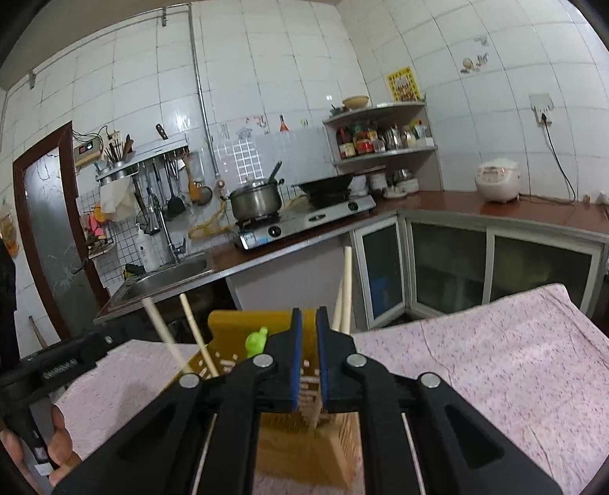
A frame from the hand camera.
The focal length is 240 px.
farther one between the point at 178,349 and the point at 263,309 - The point at 263,309
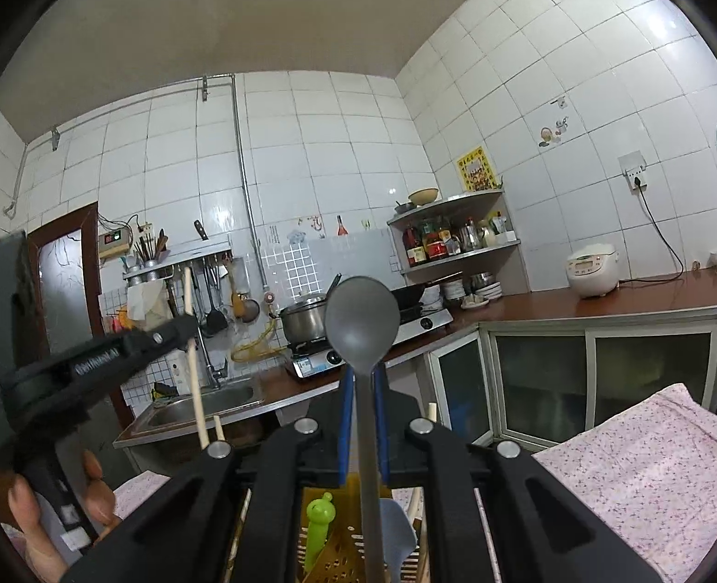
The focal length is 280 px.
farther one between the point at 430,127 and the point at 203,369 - The point at 430,127
